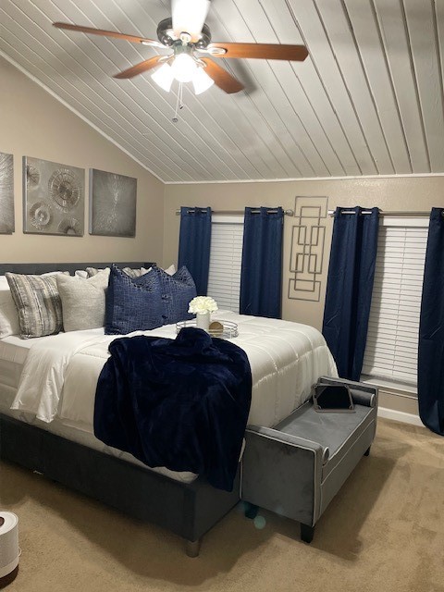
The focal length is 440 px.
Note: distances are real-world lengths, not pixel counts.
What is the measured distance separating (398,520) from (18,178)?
3.67 metres

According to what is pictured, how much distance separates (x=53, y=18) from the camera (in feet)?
9.55

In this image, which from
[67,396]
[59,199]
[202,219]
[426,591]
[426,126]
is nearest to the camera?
[426,591]

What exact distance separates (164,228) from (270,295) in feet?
5.24

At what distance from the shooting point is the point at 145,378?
2279 millimetres

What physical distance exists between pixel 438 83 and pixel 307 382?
212 cm

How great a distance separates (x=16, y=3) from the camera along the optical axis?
283 centimetres

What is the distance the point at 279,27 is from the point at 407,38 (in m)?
0.72

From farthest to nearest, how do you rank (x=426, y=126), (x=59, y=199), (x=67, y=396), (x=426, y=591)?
(x=59, y=199) → (x=426, y=126) → (x=67, y=396) → (x=426, y=591)

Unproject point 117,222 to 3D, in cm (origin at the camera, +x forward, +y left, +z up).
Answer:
(455, 108, 76)

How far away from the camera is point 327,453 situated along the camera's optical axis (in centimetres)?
235

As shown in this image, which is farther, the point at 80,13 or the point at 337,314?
the point at 337,314

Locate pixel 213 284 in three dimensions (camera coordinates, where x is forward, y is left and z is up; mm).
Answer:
(5129, 102, 134)

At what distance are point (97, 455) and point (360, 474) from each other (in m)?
1.80

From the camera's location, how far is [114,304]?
3195mm

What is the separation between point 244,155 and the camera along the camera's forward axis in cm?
418

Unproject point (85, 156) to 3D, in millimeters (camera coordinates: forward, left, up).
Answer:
(4164, 1281, 1307)

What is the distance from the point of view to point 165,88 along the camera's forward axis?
258 centimetres

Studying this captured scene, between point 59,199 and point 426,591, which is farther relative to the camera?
point 59,199

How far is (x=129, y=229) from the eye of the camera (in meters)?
4.74

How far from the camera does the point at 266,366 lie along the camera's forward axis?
2686 millimetres

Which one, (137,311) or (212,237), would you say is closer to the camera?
(137,311)

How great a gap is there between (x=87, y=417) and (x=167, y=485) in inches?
23.0
